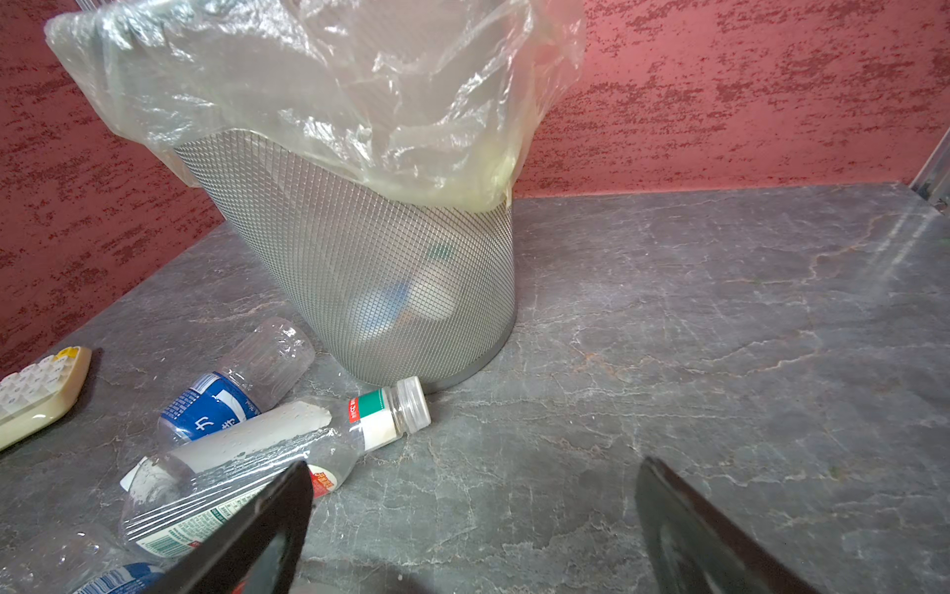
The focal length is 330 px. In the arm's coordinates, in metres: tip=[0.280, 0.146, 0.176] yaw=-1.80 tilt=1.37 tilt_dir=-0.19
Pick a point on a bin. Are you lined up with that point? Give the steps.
Bin: at (386, 257)
Going straight down, the gripper lands: below the picture
Error right in the picture ≈ -0.057 m
Error up in the picture ≈ 0.143 m
Picture right, in the arm's axes = (cos(yaw), sin(yaw)) = (cos(-1.80), sin(-1.80)) = (-0.227, -0.974)
Picture up, in the arm's axes = (-sin(yaw), cos(yaw)) = (0.974, -0.227)
Move = error right × picture right + error up × picture up = -0.057 × (-0.227, -0.974) + 0.143 × (0.974, -0.227) = (0.152, 0.023) m
Target = tip + move = (0.280, 0.146) + (0.152, 0.023) = (0.432, 0.169) m
Distance to move = √(0.152² + 0.023²) = 0.154 m
Lined up (within 0.02 m)? 0.154 ≥ 0.02, so no
